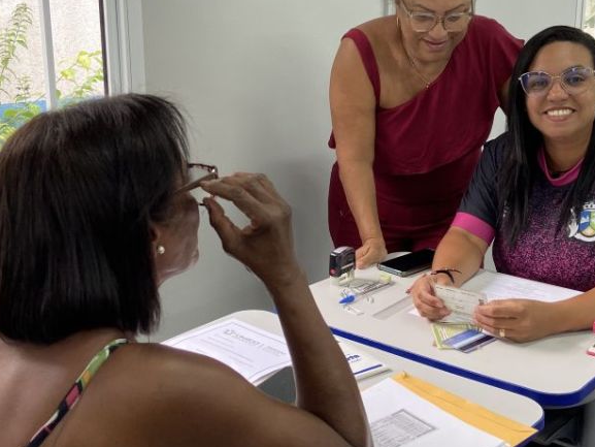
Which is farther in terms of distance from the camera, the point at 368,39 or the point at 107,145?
the point at 368,39

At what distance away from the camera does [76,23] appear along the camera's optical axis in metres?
1.98

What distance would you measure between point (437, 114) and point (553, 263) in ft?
1.82

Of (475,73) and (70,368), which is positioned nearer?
(70,368)

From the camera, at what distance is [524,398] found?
4.11ft

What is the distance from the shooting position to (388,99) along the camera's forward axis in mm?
2091

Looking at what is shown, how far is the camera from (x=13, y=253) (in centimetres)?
80

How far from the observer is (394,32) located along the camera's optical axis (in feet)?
6.92

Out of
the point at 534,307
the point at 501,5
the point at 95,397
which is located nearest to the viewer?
the point at 95,397

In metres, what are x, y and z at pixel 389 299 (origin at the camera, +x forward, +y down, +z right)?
(1.71, 0.17, 0.21)

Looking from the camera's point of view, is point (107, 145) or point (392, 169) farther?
point (392, 169)

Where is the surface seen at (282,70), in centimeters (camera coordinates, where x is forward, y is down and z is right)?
(247, -50, -5)

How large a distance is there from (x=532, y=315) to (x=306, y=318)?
2.20 feet

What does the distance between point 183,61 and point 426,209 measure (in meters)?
0.81

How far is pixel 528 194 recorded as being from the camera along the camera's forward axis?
1834 mm

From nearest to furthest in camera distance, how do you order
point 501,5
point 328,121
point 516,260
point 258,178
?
1. point 258,178
2. point 516,260
3. point 328,121
4. point 501,5

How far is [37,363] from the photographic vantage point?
2.67 ft

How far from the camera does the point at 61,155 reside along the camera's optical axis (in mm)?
797

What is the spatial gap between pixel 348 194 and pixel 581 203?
62 cm

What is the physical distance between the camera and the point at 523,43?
6.89 ft

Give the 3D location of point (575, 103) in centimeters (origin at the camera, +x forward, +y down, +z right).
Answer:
(173, -28, 65)

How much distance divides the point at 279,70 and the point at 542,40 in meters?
0.93

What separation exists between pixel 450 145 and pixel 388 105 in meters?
0.21
